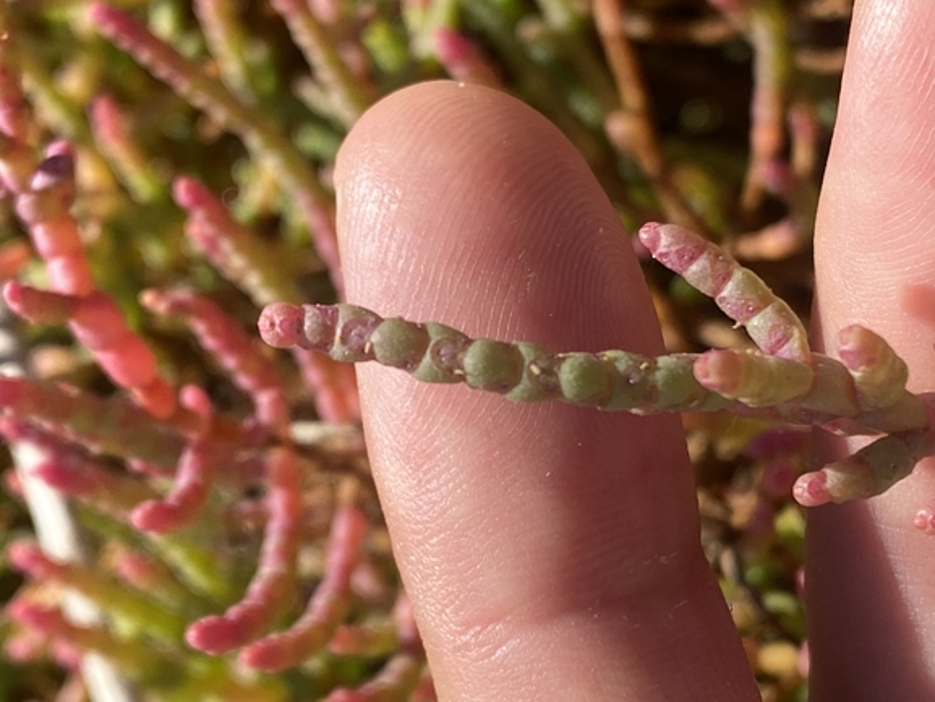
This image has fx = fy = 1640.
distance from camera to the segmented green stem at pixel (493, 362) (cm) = 8.0
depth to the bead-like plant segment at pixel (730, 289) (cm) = 8.4
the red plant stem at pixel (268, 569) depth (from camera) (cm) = 11.0
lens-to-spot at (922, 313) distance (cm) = 9.7
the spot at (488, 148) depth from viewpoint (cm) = 10.1
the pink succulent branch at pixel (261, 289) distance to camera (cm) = 11.6
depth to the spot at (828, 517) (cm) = 10.4
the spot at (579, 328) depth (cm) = 10.0
